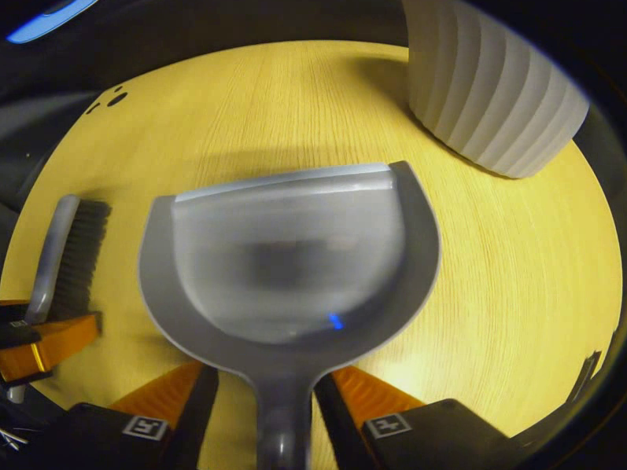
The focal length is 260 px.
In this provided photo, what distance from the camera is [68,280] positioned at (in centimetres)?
15.5

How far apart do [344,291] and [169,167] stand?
0.22 meters

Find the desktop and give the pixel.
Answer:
[510,279]

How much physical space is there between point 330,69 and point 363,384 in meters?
0.41

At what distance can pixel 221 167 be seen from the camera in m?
0.22

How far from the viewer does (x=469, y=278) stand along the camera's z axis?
0.17 m

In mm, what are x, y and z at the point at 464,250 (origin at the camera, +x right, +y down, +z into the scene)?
(126, 11, 182)

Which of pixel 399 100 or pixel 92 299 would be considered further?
pixel 399 100

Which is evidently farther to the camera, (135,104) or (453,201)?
(135,104)

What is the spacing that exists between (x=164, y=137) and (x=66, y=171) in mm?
214

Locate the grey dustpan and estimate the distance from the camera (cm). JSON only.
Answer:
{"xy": [289, 263], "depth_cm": 17.2}

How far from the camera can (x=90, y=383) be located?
0.418 feet

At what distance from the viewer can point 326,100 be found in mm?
264

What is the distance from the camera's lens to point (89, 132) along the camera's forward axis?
0.952 feet

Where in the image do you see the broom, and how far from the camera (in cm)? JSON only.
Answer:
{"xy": [70, 255], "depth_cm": 16.4}

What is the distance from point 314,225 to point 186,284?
10.5 cm

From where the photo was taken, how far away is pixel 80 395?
11.8 cm

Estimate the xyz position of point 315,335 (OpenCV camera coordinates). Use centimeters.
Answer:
(0.4, 7.2, 14.9)

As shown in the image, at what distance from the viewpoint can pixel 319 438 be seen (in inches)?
4.73

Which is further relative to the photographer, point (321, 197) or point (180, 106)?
point (180, 106)
